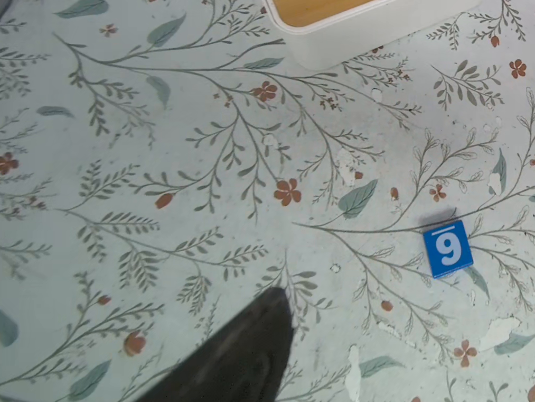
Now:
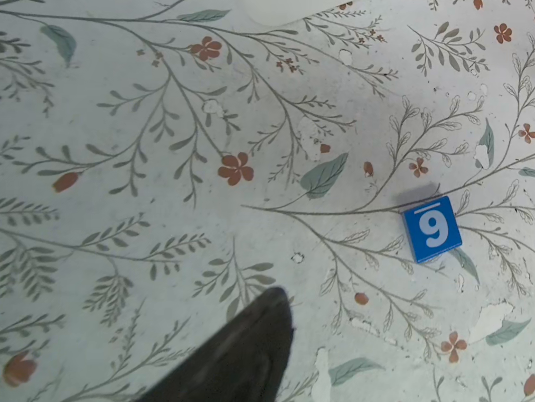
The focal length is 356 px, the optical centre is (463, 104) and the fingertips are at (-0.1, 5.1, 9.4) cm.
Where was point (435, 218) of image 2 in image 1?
[450, 239]
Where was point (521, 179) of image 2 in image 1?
[531, 204]
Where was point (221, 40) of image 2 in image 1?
[276, 84]
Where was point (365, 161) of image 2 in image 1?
[391, 186]
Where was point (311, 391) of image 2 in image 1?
[345, 380]
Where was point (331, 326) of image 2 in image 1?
[361, 327]
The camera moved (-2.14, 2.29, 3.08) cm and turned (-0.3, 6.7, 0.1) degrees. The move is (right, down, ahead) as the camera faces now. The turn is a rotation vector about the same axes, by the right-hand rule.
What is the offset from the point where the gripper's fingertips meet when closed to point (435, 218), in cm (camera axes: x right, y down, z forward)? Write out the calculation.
Match in image 1: (450, 239)
Lens distortion: small
With the camera's turn undone = (450, 239) rotated by (0.3, -6.7, -0.1) degrees = (408, 238)
Shift in x = 408 − 435 = -27 px
Pixels from centre = 408 − 463 = -55 px
Depth = (focal length × move right − pixels from centre × move ahead) ÷ shift = (356 × (-2.14) − (-55) × 3.08) ÷ (-27) = (-761.84 − (-169.4)) ÷ (-27) = -592.44 ÷ (-27) = 21.9 cm
Right of the camera ≈ -1.7 cm
Down from the camera ≈ 6.6 cm
From the fingertips = (right, down, depth) − fingertips = (-1.7, 6.6, 21.9) − (-0.1, 5.1, 9.4) = (-1.6, 1.5, 12.5) cm
Would the fingertips close on that exact spot? no
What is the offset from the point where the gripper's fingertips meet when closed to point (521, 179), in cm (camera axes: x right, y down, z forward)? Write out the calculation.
Match in image 1: (531, 204)
Lens distortion: small
With the camera's turn undone = (531, 204) rotated by (0.3, -6.7, -0.1) degrees = (489, 200)
Shift in x = 489 − 521 = -32 px
Pixels from centre = 489 − 463 = 26 px
Depth = (focal length × move right − pixels from centre × move ahead) ÷ shift = (356 × (-2.14) − 26 × 3.08) ÷ (-32) = (-761.84 − 80.08) ÷ (-32) = -841.92 ÷ (-32) = 26.3 cm
Right of the camera ≈ 4.3 cm
Down from the camera ≈ 5.2 cm
From the fingertips = (right, down, depth) − fingertips = (4.3, 5.2, 26.3) − (-0.1, 5.1, 9.4) = (4.4, 0.1, 16.9) cm
Would the fingertips close on that exact spot? no
